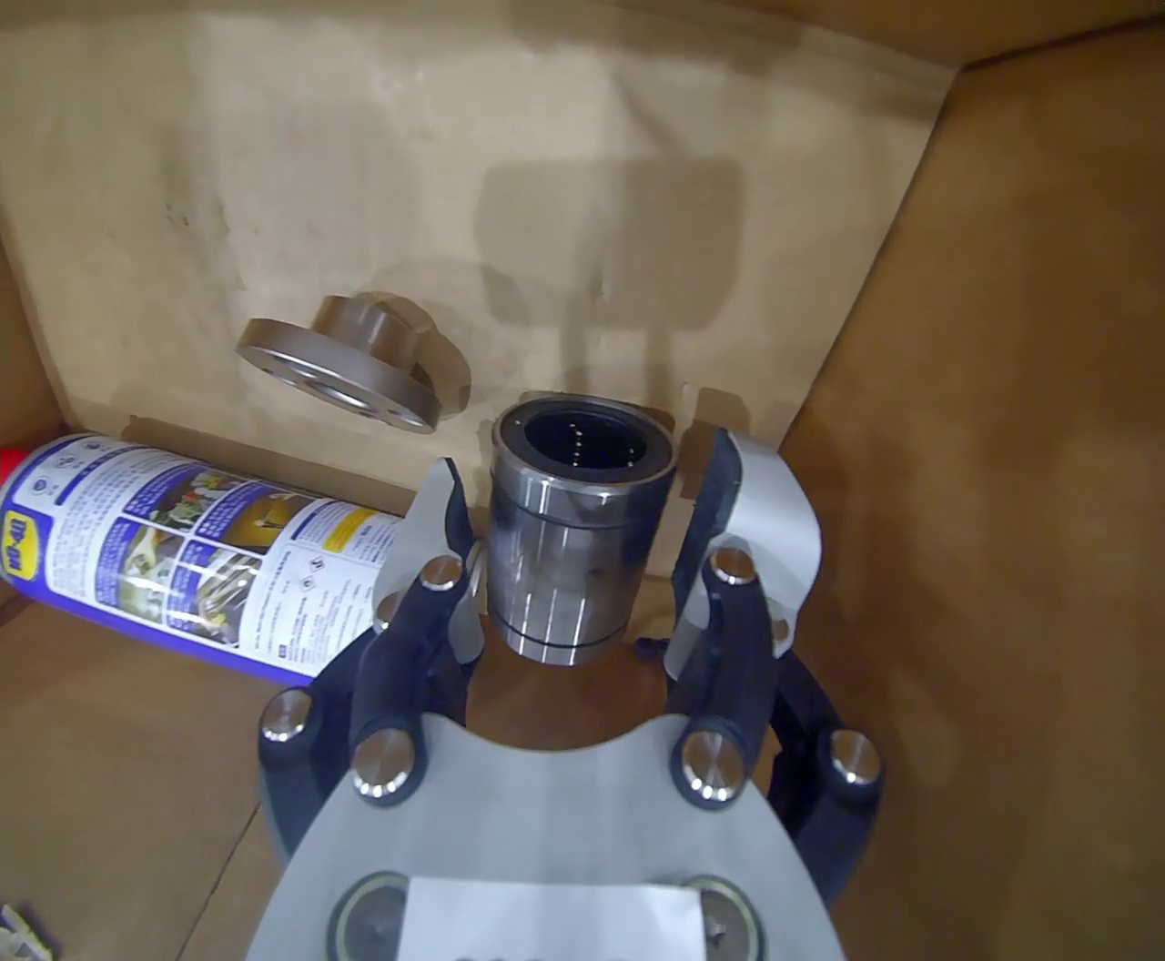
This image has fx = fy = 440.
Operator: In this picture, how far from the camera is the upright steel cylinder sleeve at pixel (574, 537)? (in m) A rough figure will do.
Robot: 0.11 m
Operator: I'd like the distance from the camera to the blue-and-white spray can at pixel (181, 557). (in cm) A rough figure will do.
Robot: 13 cm
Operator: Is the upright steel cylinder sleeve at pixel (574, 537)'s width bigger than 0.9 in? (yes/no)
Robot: yes
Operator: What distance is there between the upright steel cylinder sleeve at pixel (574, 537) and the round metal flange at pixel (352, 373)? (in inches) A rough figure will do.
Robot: 3 in
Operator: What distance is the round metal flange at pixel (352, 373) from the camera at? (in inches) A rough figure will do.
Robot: 4 in
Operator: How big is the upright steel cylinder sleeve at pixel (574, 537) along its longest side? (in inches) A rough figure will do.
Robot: 3 in
